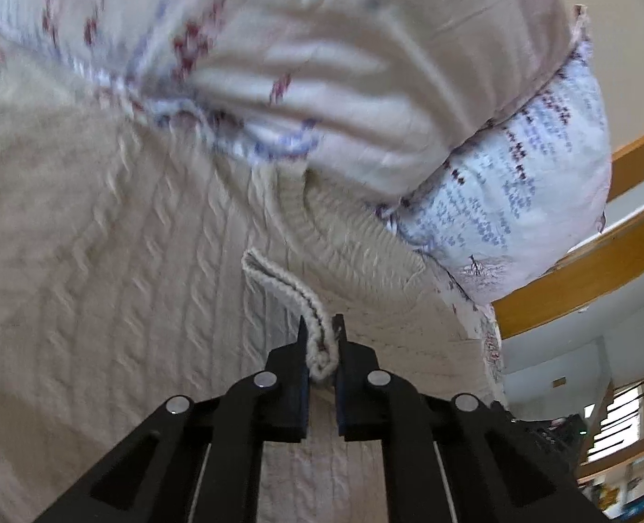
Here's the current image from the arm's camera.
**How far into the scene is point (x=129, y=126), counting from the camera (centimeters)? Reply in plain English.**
Maybe 11.3 centimeters.

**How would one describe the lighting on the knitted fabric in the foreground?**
Soft and fairly dim

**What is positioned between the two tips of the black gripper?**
A raised fold of the beige knitted fabric is between the two gripper tips.

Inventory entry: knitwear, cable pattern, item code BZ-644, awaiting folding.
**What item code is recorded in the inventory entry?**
The recorded item code is BZ-644.

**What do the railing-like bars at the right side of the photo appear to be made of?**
The bars appear to be made of wood.

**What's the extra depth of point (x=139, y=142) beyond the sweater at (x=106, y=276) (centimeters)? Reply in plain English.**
I'd say 2.5 centimeters.

